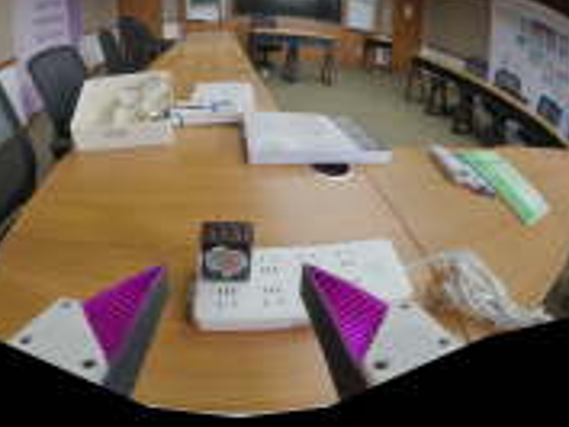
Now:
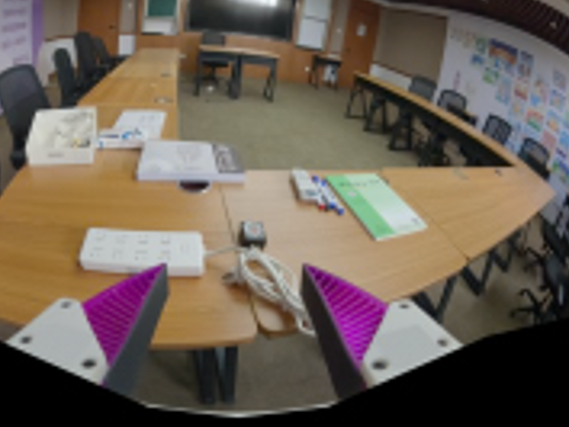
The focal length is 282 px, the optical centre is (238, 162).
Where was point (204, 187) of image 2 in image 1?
[345, 170]
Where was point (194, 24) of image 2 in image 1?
[240, 9]
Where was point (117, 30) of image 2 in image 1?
[160, 19]
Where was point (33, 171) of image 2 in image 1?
[82, 158]
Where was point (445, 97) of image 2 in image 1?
[499, 79]
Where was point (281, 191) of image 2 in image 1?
[428, 172]
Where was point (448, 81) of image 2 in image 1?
[498, 63]
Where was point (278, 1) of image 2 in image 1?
out of view
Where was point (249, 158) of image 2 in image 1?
hidden
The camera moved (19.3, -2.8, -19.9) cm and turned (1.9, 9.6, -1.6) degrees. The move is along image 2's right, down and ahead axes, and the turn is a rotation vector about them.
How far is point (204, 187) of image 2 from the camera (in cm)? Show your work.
Same point in image 1: (345, 170)
Lens distortion: too large to triangulate
Depth by eye ≈ 70.0 cm
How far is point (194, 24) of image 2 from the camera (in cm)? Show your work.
Same point in image 1: (240, 9)
Lens distortion: too large to triangulate
Depth by eye ≈ 509.2 cm
